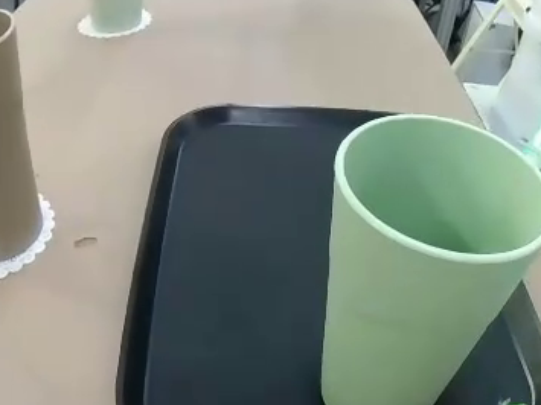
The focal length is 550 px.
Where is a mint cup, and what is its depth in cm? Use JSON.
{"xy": [425, 274], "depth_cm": 19.0}
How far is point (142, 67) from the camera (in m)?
0.571
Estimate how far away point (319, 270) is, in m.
0.388
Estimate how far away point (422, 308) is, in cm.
20.2
